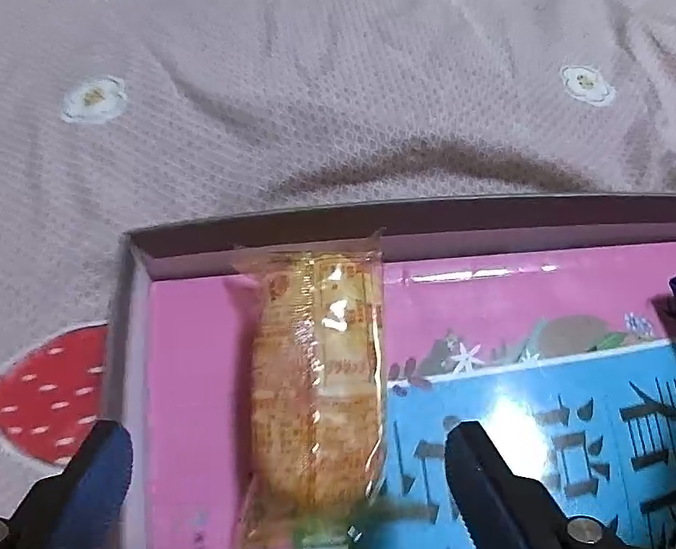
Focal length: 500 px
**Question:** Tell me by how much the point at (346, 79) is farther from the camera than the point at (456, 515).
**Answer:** 3.5 inches

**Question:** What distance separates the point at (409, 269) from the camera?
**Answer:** 7.6 inches

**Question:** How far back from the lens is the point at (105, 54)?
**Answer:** 9.8 inches

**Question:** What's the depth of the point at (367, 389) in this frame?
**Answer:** 5.6 inches

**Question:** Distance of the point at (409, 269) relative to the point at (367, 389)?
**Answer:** 2.5 inches

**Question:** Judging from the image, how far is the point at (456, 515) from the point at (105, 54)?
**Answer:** 11.2 inches

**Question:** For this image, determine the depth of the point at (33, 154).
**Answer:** 8.3 inches

